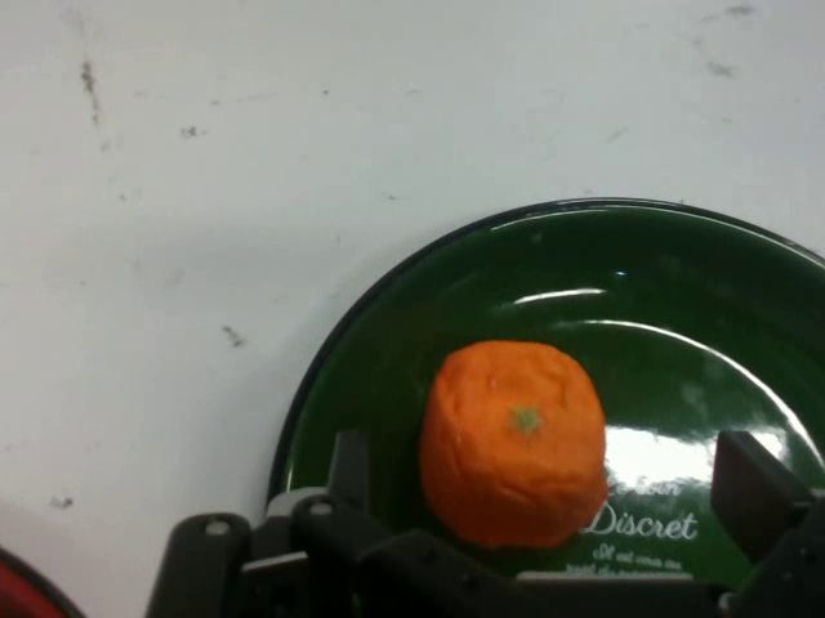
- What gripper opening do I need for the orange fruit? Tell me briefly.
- 5.6 centimeters wide.
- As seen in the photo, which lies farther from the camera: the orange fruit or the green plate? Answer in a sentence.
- The green plate is deeper.
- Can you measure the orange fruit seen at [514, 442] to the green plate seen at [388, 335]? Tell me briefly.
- Roughly 6.2 centimeters in a straight line.
